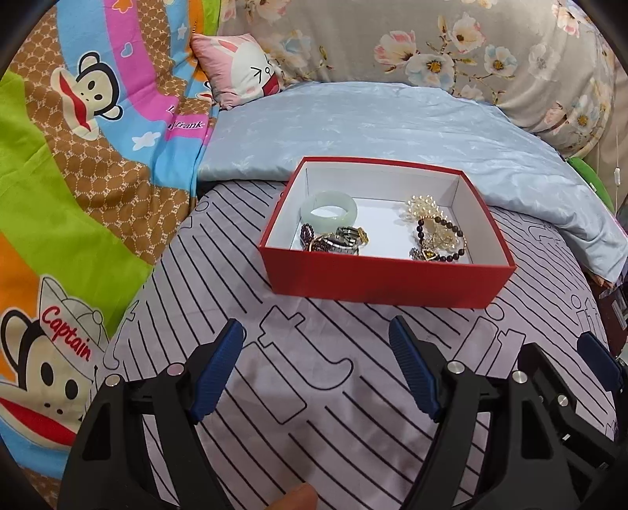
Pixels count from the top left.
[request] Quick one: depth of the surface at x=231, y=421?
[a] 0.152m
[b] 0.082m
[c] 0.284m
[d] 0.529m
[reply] [a]
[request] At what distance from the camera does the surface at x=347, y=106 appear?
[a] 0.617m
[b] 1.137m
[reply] [a]
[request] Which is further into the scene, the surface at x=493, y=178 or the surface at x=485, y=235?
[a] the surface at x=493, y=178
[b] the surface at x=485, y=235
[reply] [a]
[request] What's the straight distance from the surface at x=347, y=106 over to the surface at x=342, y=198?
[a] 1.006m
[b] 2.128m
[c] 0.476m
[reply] [c]
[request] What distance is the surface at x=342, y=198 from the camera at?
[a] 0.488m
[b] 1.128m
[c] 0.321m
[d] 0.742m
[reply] [c]
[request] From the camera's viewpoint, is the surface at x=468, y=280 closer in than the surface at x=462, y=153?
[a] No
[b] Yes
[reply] [b]
